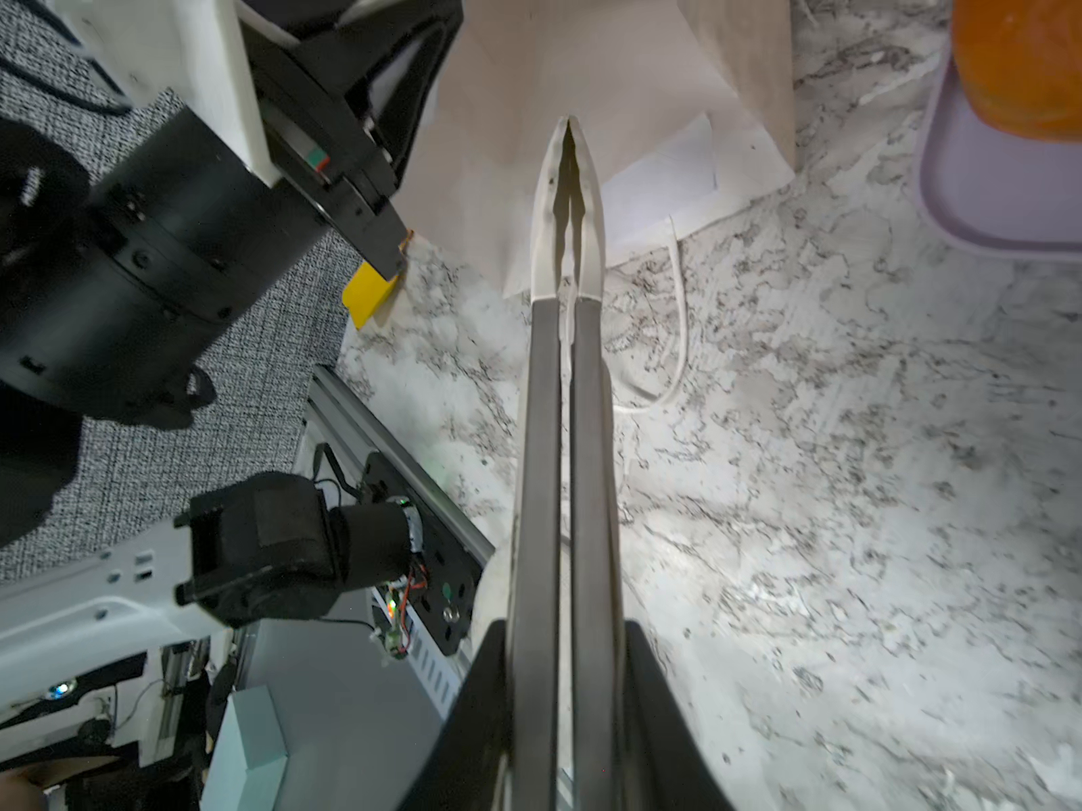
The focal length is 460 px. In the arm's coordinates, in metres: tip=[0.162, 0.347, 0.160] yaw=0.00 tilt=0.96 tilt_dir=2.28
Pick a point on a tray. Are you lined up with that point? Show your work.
Tray: at (1039, 195)
Spot straight below the gripper: (792, 563)
Error right in the image ≈ 0.095 m
Error up in the image ≈ 0.122 m
Image right, in the arm's axes = (cos(yaw), sin(yaw)) = (cos(0.00), sin(0.00)) = (1.000, 0.000)
Image up, in the arm's axes = (-sin(yaw), cos(yaw)) = (0.000, 1.000)
Move = error right × image right + error up × image up = 0.095 × (1.000, 0.000) + 0.122 × (0.000, 1.000) = (0.095, 0.122) m
Goal = tip + move = (0.162, 0.347) + (0.095, 0.122) = (0.257, 0.469) m
Distance to move = √(0.095² + 0.122²) = 0.155 m
Lined up (within 0.02 m)? 0.155 ≥ 0.02, so no
